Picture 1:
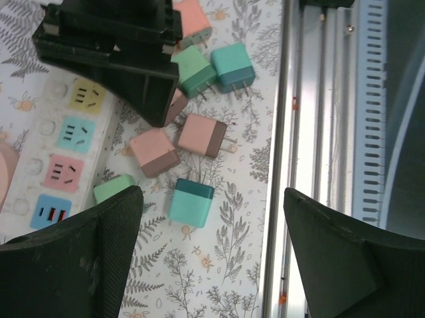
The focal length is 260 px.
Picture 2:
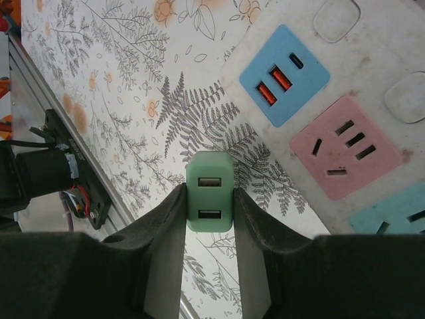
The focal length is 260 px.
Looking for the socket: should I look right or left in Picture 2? right
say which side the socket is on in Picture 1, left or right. left
